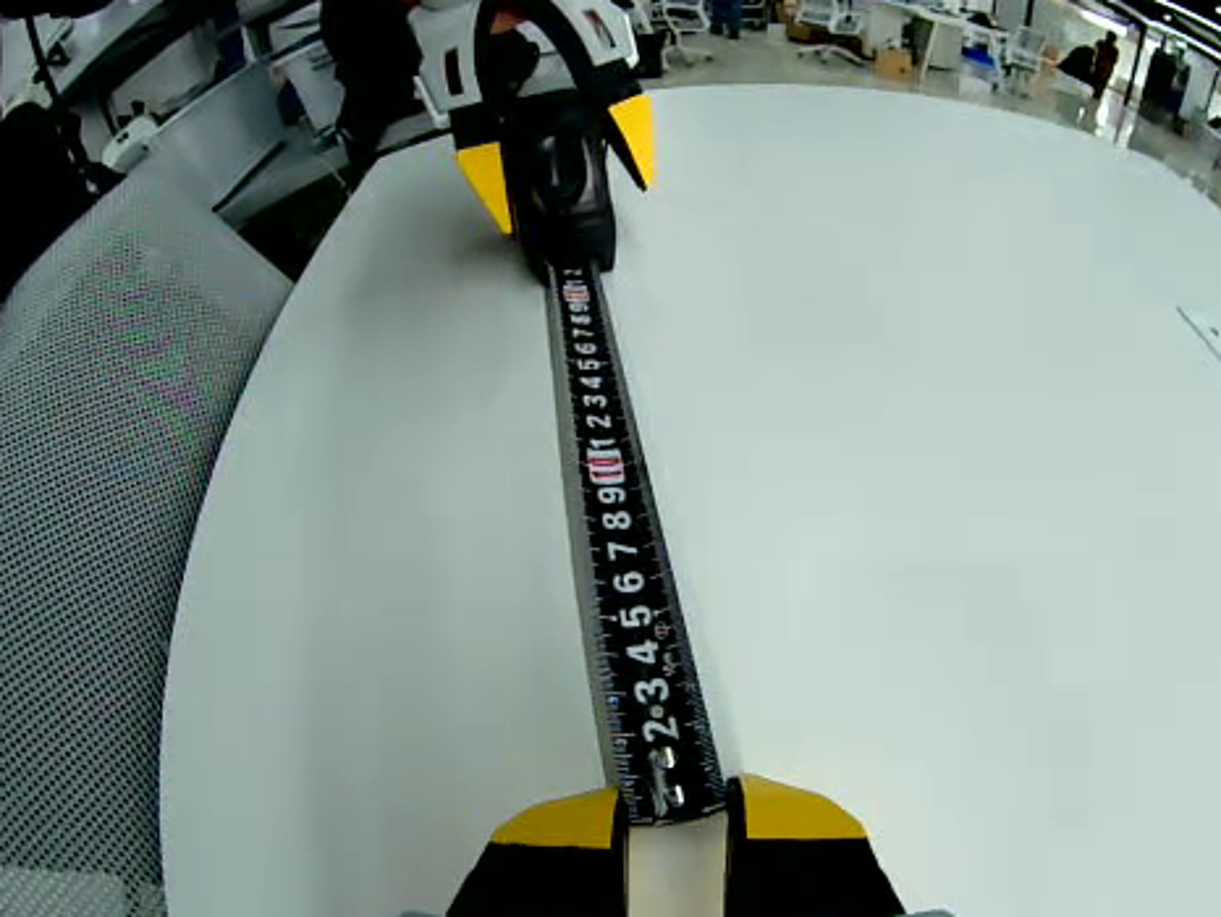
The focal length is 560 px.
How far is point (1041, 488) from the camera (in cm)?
16.2
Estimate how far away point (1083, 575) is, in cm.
14.4
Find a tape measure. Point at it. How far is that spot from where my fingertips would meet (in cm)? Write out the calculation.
Where the fingertips would meet: pixel (693, 764), depth ≈ 12.5 cm
Tape measure: pixel (648, 695), depth ≈ 12.6 cm
Forward = object depth − fingertip depth = 12.6 − 12.5 = 0.1 cm
Right of the fingertips ≈ -1.1 cm
Down from the fingertips ≈ -1.8 cm
Total distance = √(forward² + right² + down²) = √(0.1² + (-1.1)² + (-1.8)²) = 2.1 cm
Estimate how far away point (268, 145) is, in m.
0.932
